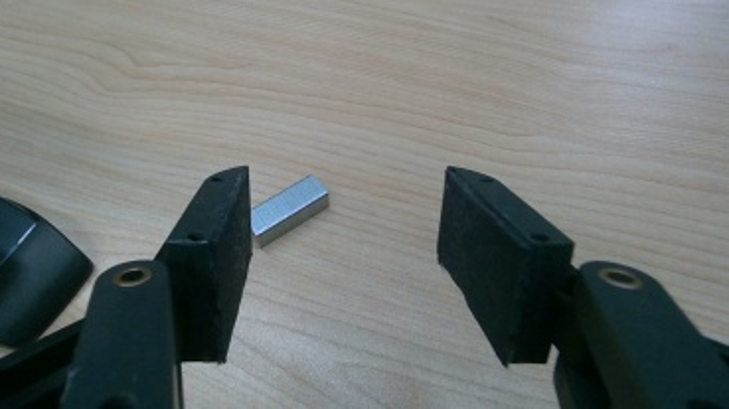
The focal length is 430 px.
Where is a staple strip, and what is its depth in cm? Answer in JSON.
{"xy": [287, 208], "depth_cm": 17.4}
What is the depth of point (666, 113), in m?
0.204
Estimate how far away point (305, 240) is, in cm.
17.5
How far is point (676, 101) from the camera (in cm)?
20.8
